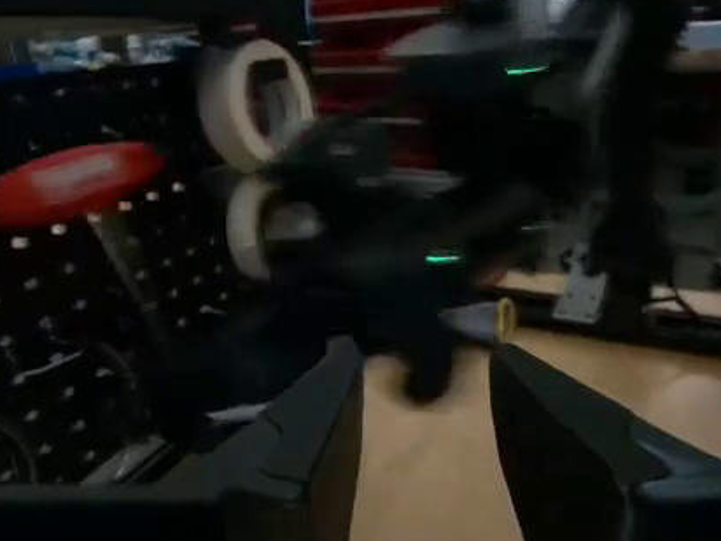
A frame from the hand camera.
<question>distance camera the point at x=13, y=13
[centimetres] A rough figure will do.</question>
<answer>31</answer>
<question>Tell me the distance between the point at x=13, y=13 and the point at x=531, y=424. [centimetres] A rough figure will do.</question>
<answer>35</answer>
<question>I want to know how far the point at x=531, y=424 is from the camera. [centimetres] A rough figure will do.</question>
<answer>8</answer>
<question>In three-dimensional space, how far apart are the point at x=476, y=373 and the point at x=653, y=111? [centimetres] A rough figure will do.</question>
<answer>33</answer>
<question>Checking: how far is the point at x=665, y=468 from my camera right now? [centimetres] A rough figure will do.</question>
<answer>6</answer>
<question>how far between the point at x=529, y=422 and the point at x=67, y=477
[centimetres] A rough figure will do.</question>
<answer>49</answer>
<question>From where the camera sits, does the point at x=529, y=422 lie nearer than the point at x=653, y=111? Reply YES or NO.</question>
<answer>YES.</answer>
